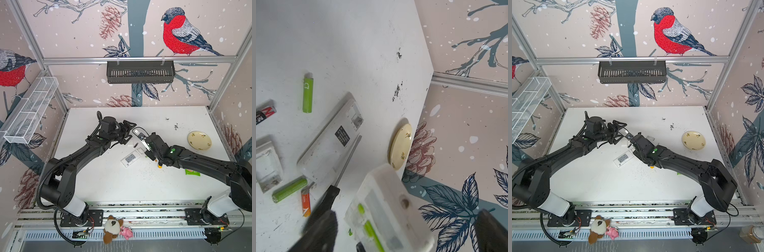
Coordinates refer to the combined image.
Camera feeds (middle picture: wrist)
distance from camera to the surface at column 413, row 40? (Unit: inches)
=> 18.9 in
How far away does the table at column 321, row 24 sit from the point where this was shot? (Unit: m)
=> 0.235 m
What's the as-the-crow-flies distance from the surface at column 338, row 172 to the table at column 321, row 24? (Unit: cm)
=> 23.6 cm
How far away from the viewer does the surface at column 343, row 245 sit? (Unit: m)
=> 0.429 m
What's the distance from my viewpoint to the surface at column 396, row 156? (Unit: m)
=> 0.581 m
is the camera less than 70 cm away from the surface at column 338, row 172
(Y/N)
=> Y
